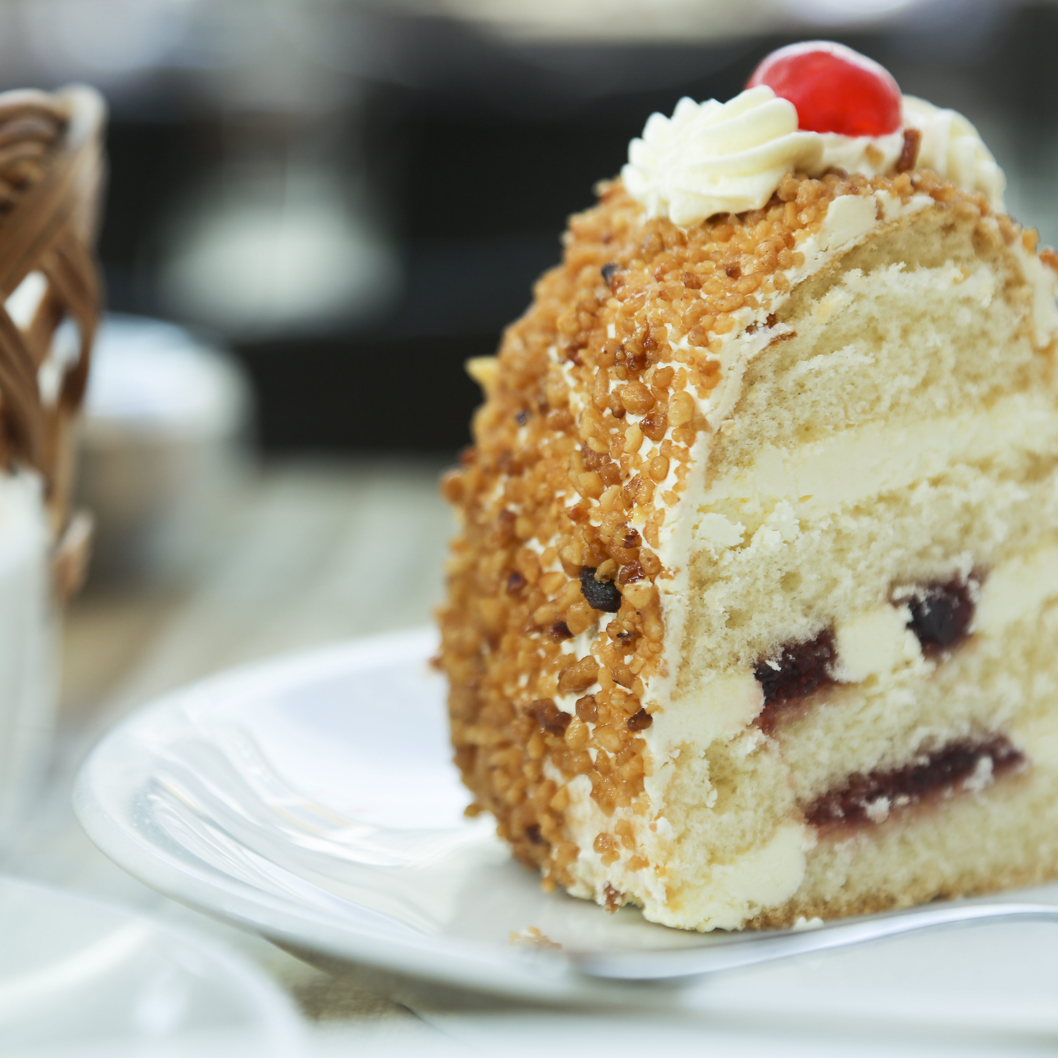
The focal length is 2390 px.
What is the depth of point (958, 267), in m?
0.321
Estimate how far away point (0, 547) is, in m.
0.225
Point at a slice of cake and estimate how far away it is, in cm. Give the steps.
Location: (783, 527)
Edge pixels: (771, 920), (809, 45)
Span in the image = sqrt((809 - 771)**2 + (920 - 45)**2) = 876 px
Real span ~ 11.6 cm
Distance from the camera = focal length * real span / span in the image = 2390 * 11.6 / 876 = 31.6 cm
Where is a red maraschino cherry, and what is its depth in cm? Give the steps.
Location: (834, 88)
Edge pixels: (763, 62), (902, 115)
Span in the image = sqrt((902 - 763)**2 + (115 - 62)**2) = 149 px
Real span ~ 2.0 cm
Distance from the camera = focal length * real span / span in the image = 2390 * 2.0 / 149 = 32.1 cm
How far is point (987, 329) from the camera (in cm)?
32.8
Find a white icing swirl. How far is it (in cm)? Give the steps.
Location: (775, 146)
Edge pixels: (629, 159), (985, 146)
Span in the image = sqrt((985 - 629)**2 + (159 - 146)**2) = 356 px
Real span ~ 4.7 cm
Distance from the camera = focal length * real span / span in the image = 2390 * 4.7 / 356 = 31.6 cm
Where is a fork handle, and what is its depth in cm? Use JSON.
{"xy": [842, 938], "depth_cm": 27.2}
